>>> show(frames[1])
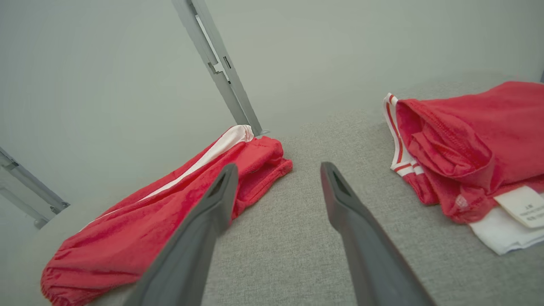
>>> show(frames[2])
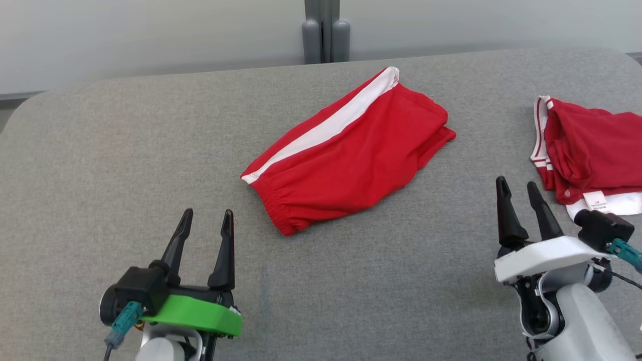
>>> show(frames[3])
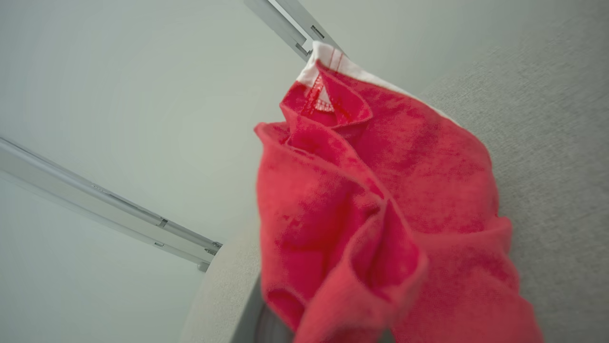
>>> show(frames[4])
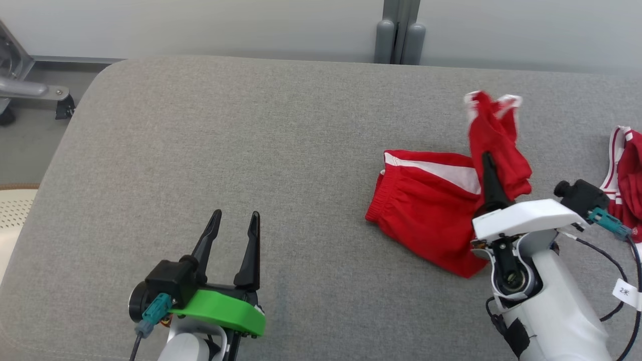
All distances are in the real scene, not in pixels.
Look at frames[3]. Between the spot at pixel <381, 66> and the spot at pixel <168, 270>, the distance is 1155 mm.
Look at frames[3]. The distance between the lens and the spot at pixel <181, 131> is 739 mm.
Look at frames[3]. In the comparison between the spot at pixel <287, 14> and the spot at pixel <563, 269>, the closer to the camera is the spot at pixel <563, 269>.
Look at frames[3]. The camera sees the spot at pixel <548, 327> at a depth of 106 mm.
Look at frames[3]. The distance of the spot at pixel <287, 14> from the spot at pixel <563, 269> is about 574 mm.
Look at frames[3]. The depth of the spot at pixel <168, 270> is 1035 mm.
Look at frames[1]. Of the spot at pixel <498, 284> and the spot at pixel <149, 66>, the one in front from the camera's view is the spot at pixel <498, 284>.
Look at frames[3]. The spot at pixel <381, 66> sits 550 mm from the camera.
